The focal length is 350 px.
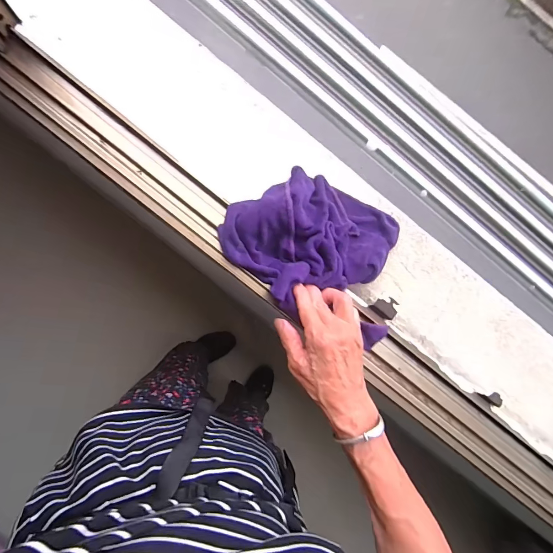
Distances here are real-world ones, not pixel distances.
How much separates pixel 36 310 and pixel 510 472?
149.9 centimetres

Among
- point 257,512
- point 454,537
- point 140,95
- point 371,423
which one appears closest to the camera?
point 257,512

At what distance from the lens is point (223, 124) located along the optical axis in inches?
17.57

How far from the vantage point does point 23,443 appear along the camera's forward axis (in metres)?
1.23

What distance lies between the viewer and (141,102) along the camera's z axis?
430mm

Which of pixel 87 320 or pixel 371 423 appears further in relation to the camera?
pixel 87 320

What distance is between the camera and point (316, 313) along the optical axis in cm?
37.4

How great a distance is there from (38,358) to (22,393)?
0.423 feet

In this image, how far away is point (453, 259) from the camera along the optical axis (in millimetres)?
478

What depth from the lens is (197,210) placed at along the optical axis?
1.362ft

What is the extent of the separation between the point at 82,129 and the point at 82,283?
123.3cm

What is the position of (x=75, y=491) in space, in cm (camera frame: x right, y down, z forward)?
(-19.4, 20.8, 33.6)

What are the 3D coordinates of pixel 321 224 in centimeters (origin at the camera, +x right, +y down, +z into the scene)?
(5.3, -6.2, 41.4)

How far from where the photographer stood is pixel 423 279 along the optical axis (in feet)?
1.53

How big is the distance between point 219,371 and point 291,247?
919 mm

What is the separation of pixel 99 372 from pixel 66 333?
20.6 cm

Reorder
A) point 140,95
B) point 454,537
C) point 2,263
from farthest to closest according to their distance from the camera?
point 454,537, point 2,263, point 140,95

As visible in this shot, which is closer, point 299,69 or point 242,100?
point 242,100

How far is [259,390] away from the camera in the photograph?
119.3 cm

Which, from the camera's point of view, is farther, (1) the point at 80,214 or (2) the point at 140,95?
(1) the point at 80,214

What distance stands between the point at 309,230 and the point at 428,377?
241mm

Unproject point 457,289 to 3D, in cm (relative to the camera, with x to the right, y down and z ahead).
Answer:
(24.5, 1.7, 47.0)

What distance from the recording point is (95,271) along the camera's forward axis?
58.79 inches
